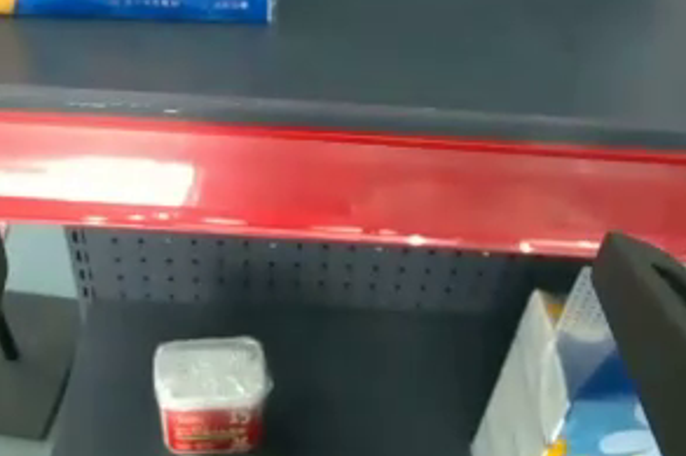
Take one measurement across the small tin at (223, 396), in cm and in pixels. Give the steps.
True span: about 8.8 cm
Opposite edges: (155, 396), (268, 396)
Span in the image = 268 - 155 = 113 px
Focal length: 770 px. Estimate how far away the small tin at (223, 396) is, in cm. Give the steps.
Distance from the camera = focal length * true span / span in the image = 770 * 8.8 / 113 = 60.0 cm
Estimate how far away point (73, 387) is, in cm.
68.8
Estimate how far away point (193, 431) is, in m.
0.621
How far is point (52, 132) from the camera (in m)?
0.276
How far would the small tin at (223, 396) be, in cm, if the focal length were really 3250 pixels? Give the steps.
Distance from the camera = focal length * true span / span in the image = 3250 * 8.8 / 113 = 253.1 cm
